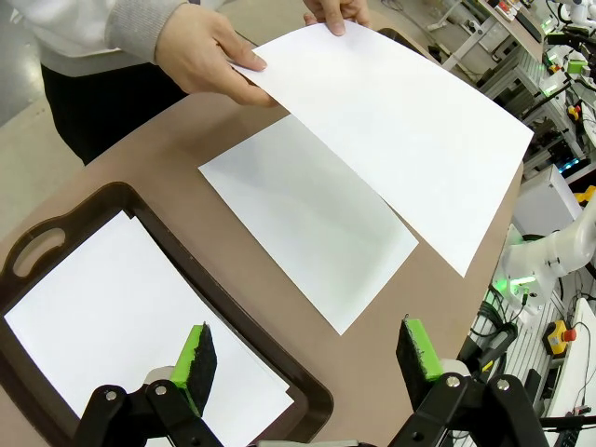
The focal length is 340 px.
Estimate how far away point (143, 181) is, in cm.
40.5
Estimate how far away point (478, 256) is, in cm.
57.8
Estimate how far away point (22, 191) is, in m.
1.108
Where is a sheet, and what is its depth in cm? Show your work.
Position in the image: (323, 225)
Endpoints: (249, 139), (379, 289)
Size in pixels = √((379 − 249)² + (289 − 139)²) = 198 px
True size ≈ 29.0 cm
Distance = focal length × true size / size in pixels = 340 × 29.0 / 198 = 49.8 cm
